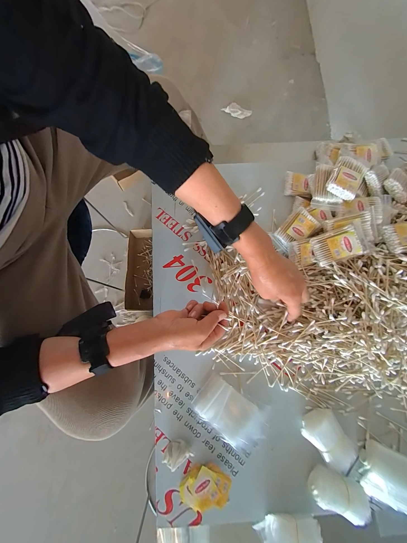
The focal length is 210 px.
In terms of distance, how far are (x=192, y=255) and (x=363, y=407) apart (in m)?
0.426

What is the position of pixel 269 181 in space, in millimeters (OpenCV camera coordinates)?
(148, -201, 472)

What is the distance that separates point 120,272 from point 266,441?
2.487 ft

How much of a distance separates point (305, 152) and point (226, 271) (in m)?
0.349

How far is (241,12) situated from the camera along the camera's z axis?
1241 mm

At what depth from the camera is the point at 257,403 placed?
38.2 cm

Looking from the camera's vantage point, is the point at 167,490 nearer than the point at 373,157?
Yes

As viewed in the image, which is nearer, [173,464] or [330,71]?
[173,464]

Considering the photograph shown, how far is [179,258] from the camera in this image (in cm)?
43.9

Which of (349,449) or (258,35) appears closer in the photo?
(349,449)

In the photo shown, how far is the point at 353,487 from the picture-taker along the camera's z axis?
339 mm

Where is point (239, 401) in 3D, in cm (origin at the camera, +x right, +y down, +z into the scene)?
(6.5, 23.3, 37.9)

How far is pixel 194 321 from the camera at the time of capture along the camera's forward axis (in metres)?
0.324

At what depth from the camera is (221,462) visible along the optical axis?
1.204ft

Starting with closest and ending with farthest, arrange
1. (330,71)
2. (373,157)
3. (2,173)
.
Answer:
(2,173), (373,157), (330,71)

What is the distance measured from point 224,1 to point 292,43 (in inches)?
22.43

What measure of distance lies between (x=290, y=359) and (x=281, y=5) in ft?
6.025

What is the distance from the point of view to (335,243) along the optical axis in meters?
0.385

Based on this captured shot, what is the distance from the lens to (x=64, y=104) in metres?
0.176

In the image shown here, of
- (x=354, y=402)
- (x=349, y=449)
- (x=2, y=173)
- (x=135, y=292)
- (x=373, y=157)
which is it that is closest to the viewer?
(x=2, y=173)

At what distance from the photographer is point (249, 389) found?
15.28 inches

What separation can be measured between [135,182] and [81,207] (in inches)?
20.68

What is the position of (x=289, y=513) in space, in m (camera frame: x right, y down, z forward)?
(0.138, 0.388, 0.339)
